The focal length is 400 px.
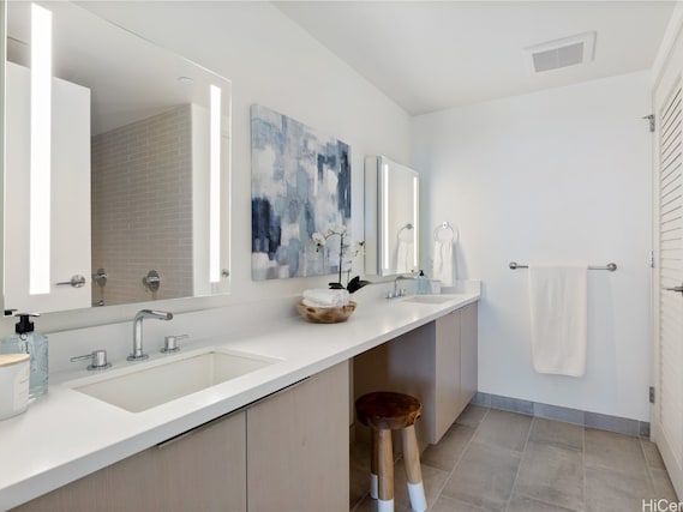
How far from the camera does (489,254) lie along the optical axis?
2.93 metres

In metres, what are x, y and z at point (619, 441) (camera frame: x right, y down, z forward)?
(1.68, 1.12, 2.36)

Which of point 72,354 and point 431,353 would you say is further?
point 431,353

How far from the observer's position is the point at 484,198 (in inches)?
116

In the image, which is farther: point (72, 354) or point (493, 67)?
point (493, 67)

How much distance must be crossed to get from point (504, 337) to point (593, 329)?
566 millimetres

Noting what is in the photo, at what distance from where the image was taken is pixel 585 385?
2.60 metres

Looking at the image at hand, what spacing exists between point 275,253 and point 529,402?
2.13m

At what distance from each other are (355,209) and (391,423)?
1315mm

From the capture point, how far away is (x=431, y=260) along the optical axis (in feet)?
10.5

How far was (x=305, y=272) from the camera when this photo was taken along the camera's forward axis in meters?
2.02

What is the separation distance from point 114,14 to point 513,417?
3.03 meters

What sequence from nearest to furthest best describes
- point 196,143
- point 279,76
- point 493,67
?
point 196,143 → point 279,76 → point 493,67

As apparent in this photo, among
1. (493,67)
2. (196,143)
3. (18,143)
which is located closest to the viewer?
(18,143)

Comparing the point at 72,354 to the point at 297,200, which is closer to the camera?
the point at 72,354

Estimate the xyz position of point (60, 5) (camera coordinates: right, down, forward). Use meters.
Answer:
(-0.80, -0.71, 1.18)

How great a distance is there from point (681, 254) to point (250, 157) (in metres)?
1.96

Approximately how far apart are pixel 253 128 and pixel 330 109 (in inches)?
26.7

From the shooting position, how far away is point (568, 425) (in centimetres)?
261

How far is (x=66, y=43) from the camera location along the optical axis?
1.19 m

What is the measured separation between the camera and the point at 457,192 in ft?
10.0

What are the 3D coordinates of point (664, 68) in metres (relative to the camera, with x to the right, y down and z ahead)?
(1.69, -0.98, 2.05)

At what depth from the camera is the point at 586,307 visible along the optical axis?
8.37 ft
